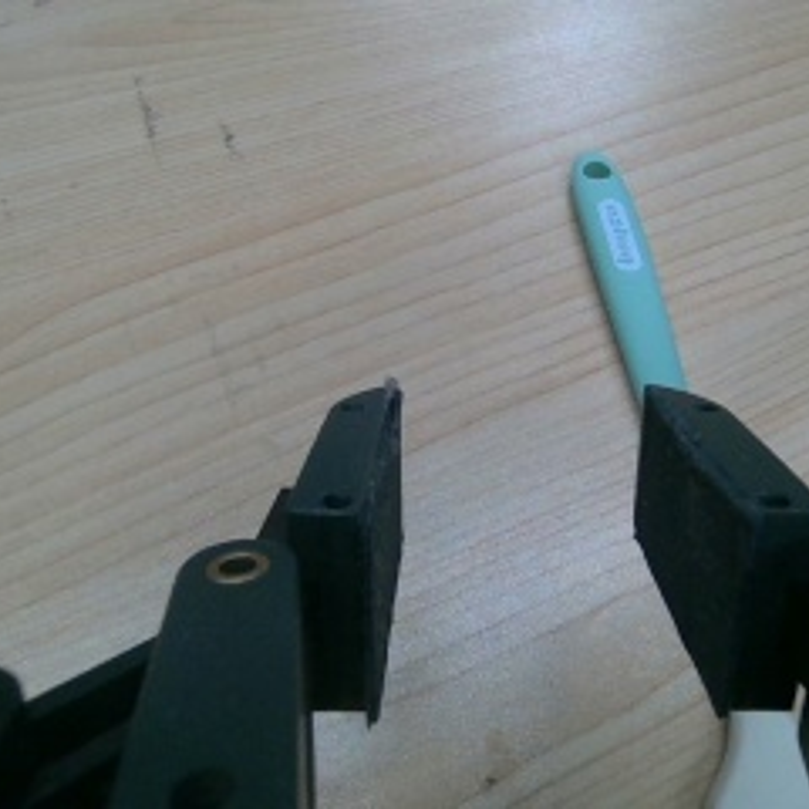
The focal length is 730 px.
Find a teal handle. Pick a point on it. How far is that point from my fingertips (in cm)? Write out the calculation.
Where the fingertips would meet: at (512, 446), depth ≈ 11.2 cm
Teal handle: at (621, 257), depth ≈ 18.0 cm
Forward = object depth − fingertip depth = 18.0 − 11.2 = 6.8 cm
Right of the fingertips ≈ 3.4 cm
Down from the fingertips ≈ -4.2 cm
Straight-line distance = √(forward² + right² + down²) = √(6.8² + 3.4² + (-4.2)²) = 8.7 cm
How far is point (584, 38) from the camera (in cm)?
23.5
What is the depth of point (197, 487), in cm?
15.8
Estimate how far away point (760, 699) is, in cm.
7.7
